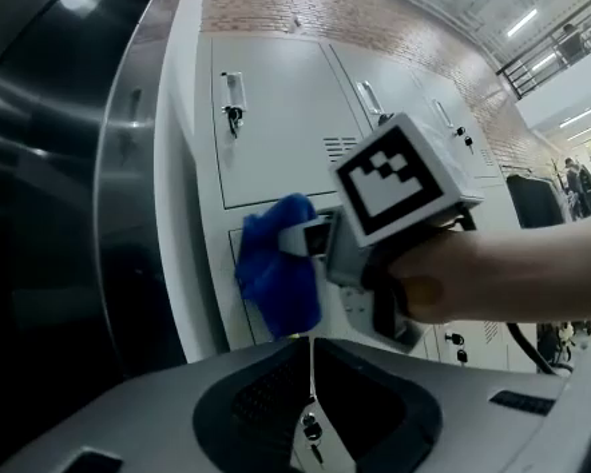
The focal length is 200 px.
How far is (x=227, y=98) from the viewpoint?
0.300 meters

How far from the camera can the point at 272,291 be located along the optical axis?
224mm

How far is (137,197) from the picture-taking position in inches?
5.20

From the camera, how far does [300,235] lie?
0.635 feet

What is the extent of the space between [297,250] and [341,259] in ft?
0.221

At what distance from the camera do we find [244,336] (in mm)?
235

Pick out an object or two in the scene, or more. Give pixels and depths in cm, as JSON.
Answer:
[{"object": "cloth", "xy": [280, 265], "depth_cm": 22.6}]

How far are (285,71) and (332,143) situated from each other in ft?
0.633

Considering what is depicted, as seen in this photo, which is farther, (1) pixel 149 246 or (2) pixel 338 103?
(2) pixel 338 103

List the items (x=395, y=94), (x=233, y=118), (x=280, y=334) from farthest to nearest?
1. (x=395, y=94)
2. (x=233, y=118)
3. (x=280, y=334)

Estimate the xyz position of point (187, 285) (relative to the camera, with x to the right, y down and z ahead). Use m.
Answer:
(-0.139, 0.062, 0.243)

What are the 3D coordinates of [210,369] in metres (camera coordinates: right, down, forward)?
(-0.035, 0.053, 0.070)

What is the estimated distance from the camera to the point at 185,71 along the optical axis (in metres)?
0.312

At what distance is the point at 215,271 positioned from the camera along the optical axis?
0.244 metres

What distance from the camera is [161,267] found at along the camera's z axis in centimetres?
13.5

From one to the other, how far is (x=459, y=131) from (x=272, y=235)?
1.935 feet

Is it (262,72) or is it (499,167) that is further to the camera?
(499,167)

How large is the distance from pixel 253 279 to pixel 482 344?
0.520m
